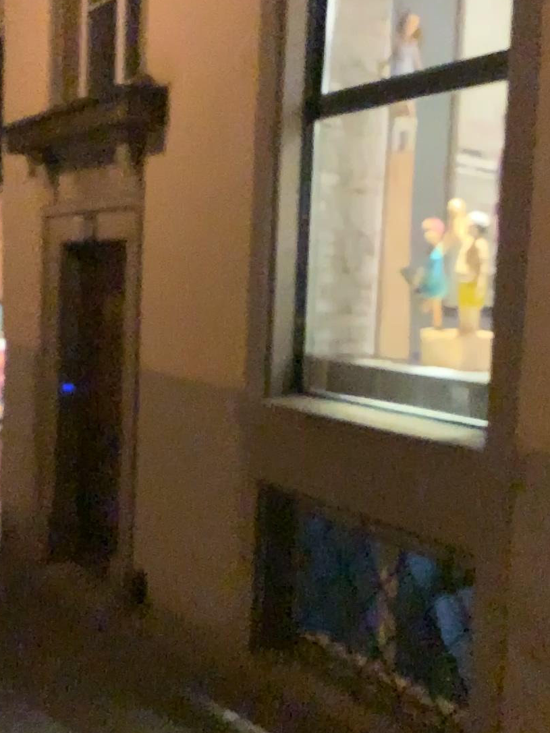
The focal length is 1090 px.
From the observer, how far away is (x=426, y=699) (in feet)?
14.2

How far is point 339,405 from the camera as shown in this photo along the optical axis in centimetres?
463

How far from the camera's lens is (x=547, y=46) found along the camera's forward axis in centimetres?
359

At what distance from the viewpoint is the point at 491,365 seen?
376 cm

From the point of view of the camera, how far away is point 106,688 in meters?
4.93

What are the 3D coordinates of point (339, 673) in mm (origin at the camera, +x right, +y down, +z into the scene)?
(282, 1348, 4824)

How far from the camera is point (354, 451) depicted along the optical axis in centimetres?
449

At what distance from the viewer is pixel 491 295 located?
3777mm

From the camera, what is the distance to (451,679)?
419cm

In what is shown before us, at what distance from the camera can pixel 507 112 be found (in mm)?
3726

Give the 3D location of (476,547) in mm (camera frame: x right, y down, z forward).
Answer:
(705, 636, 3890)
